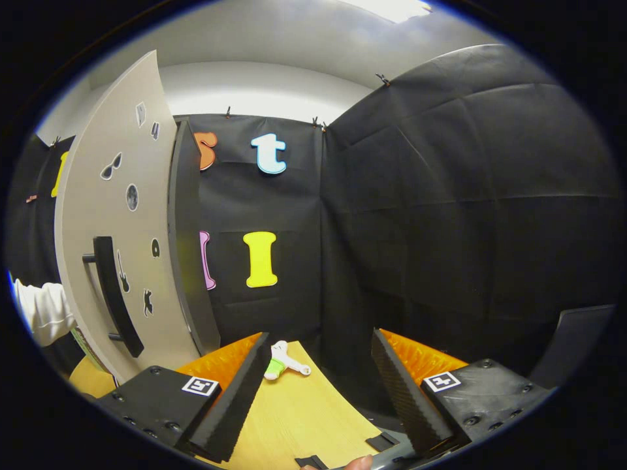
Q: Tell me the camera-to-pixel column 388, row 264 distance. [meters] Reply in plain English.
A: The estimated depth of pixel column 388, row 264 from the camera is 0.711 meters.
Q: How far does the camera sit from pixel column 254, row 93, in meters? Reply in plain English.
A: Pixel column 254, row 93 has a depth from the camera of 0.964 meters.
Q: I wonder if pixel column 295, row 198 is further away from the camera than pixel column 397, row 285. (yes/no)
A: Yes
